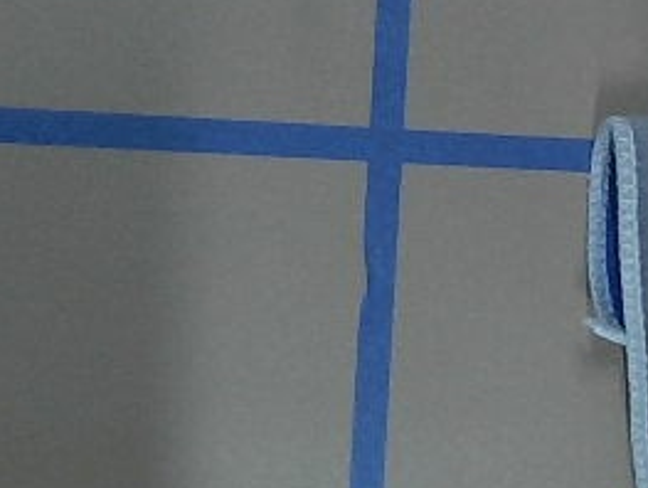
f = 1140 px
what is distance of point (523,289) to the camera 33.4 cm.
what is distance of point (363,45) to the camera 33.1 cm.
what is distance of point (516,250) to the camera 33.3 cm.
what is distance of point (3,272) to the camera 33.8 cm.
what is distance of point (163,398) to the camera 33.8 cm.
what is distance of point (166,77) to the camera 33.4 cm.
